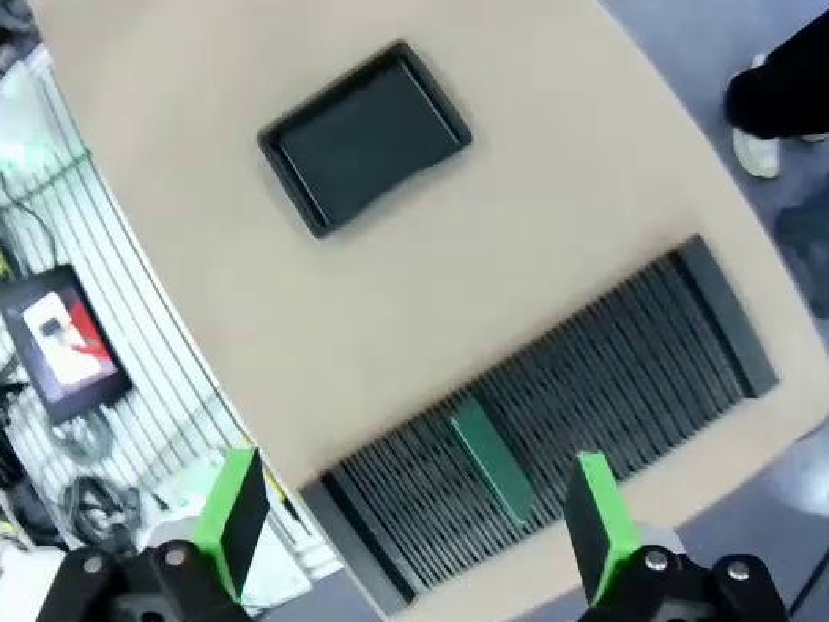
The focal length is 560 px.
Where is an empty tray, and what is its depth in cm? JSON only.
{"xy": [368, 156], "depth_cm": 58.2}
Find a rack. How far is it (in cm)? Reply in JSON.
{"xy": [613, 362], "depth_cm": 53.3}
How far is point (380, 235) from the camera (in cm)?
58.5
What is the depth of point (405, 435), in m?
0.571
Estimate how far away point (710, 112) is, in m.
1.309
